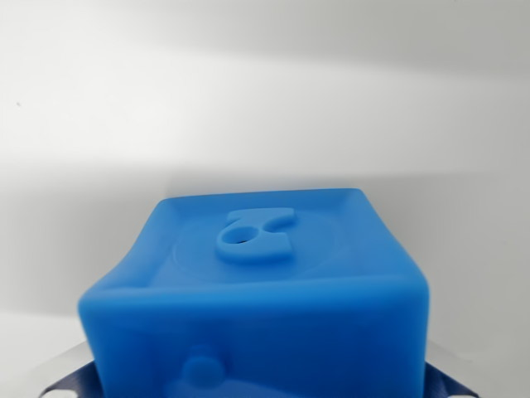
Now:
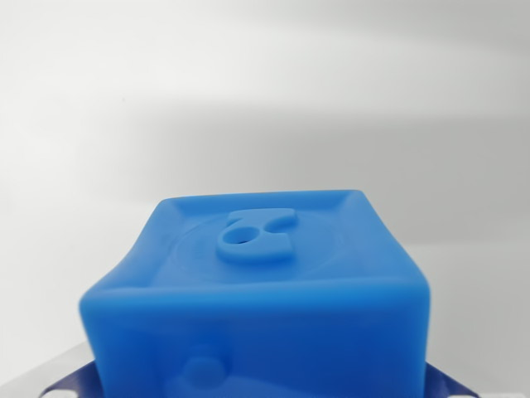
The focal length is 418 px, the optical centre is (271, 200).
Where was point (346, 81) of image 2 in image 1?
[396, 72]
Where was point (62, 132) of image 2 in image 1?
out of view
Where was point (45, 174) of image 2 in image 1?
out of view
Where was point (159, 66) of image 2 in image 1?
[68, 47]
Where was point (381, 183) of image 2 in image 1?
[449, 243]
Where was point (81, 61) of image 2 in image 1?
out of view
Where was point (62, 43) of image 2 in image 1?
out of view
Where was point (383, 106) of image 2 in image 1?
[459, 115]
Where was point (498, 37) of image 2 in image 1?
out of view
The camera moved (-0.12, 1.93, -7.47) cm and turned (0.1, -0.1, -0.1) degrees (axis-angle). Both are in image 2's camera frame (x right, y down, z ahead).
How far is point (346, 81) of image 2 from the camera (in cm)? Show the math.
Same point in image 1: (396, 72)
Lens distortion: small
With the camera's turn undone = (396, 72) rotated by (-0.1, 0.1, 0.1) degrees = (397, 73)
Parallax in x = 397 − 346 = 51 px
Pixels from centre = 397 − 271 = 126 px
Depth = (focal length × move right − pixels from centre × move ahead) / parallax = (418 × (-0.12) − 126 × (-7.47)) / 51 = (-50.16 − (-941.22)) / 51 = 891.06 / 51 = 17.5 cm
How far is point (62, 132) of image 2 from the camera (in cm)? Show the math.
Same point in image 1: out of view, so can't triangulate
Depth by eye ≈ 18.2 cm
